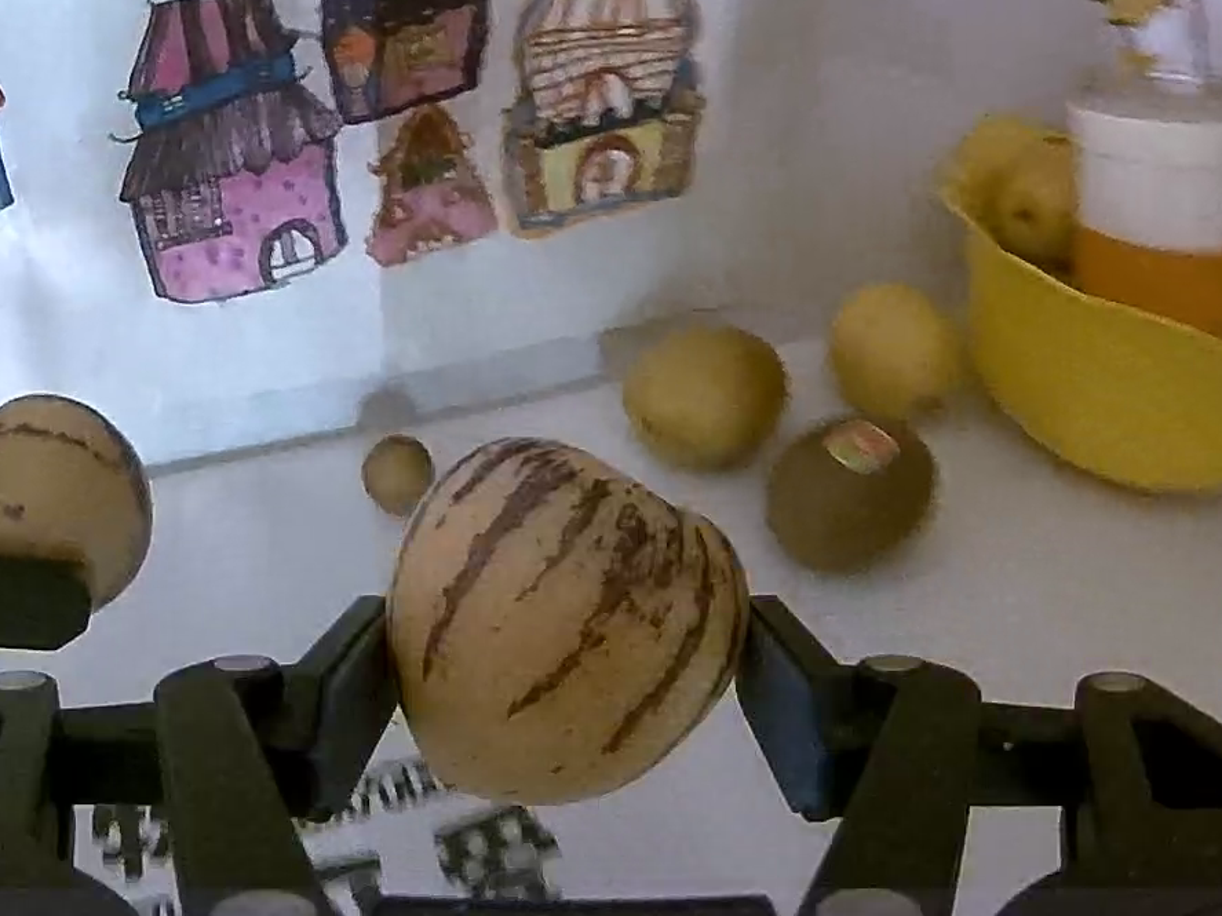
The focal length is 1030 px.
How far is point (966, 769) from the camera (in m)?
0.074
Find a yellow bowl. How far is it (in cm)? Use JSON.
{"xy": [1142, 401], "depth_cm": 34.0}
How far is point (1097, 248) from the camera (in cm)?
36.8
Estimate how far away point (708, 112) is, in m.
0.399
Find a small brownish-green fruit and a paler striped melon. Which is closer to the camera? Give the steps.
Small brownish-green fruit: at (850, 489), depth ≈ 33.4 cm
Paler striped melon: at (568, 619), depth ≈ 11.8 cm
Depths: 11.8 < 33.4
Answer: paler striped melon
